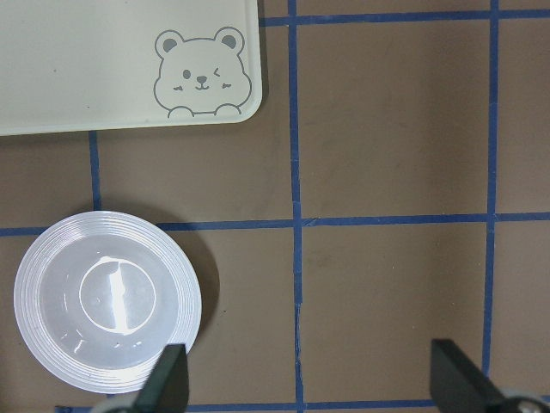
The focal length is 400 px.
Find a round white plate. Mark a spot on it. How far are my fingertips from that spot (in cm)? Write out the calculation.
Where the fingertips would meet: at (306, 350), depth ≈ 16.0 cm
Round white plate: at (106, 292), depth ≈ 50.0 cm
Ahead = object depth - fingertip depth = 50.0 - 16.0 = 34.0 cm
Right of the fingertips ≈ -22.5 cm
Down from the fingertips ≈ 5.0 cm
Straight-line distance = √(ahead² + right² + down²) = √(34.0² + (-22.5)² + 5.0²) = 41.1 cm
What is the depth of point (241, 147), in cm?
48.5
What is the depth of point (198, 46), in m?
0.470
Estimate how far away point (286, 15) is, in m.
0.468
